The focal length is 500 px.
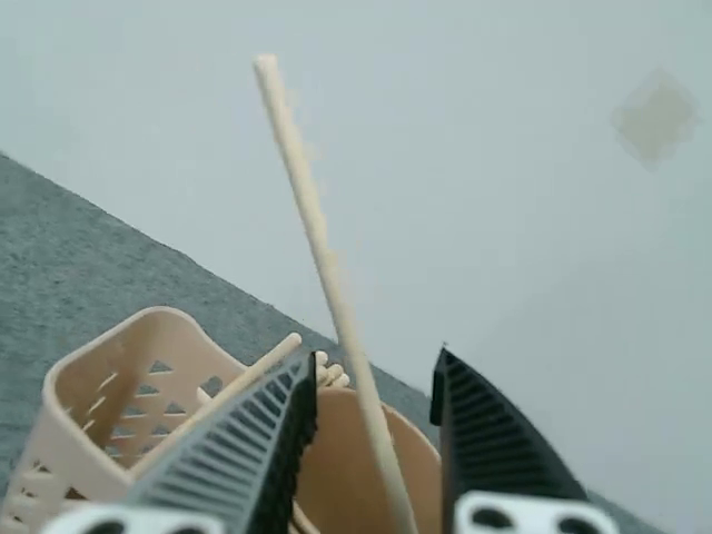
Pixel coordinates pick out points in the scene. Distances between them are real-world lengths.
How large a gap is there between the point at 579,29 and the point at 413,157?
18.7 centimetres

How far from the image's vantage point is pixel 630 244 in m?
0.55

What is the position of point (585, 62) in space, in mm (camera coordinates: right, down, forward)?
(222, -187, 471)

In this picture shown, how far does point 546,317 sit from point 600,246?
102 millimetres

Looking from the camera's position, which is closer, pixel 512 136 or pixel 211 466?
pixel 211 466

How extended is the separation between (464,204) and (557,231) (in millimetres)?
105

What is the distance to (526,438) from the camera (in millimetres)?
81

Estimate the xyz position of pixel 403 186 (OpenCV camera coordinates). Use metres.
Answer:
(0.062, -0.085, 0.551)

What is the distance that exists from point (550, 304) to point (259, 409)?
1.806 ft

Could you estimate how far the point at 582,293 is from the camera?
1.894 feet

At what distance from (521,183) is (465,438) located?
19.23 inches

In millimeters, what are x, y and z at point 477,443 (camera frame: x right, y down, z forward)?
(21, 29, 83)

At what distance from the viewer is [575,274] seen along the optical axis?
567 millimetres

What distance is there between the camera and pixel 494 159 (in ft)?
1.72

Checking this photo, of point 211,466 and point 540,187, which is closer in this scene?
point 211,466

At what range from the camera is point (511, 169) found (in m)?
0.53

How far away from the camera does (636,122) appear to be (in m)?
0.49

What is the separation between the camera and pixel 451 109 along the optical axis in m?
0.51

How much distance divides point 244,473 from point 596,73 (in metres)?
0.51

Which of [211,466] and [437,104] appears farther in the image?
[437,104]

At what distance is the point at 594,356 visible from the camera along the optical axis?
0.61 metres
